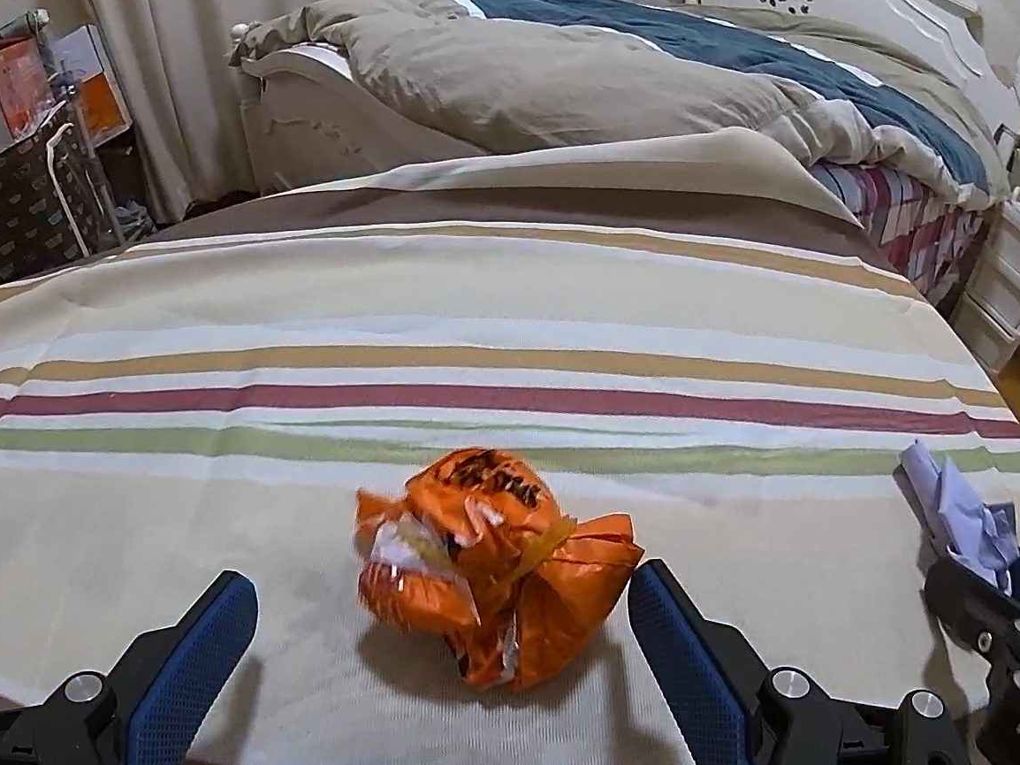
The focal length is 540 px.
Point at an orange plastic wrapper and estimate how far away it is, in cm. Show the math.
Location: (479, 561)
Edges: (438, 634), (532, 469)
Apparent span = √((532 - 438)² + (634 - 469)²) = 190 px
Actual span ≈ 4.0 cm
Distance from the camera = focal length × actual span / apparent span = 540 × 4.0 / 190 = 11.4 cm
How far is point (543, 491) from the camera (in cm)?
11.5
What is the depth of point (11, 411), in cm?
18.9
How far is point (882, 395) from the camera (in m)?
0.170
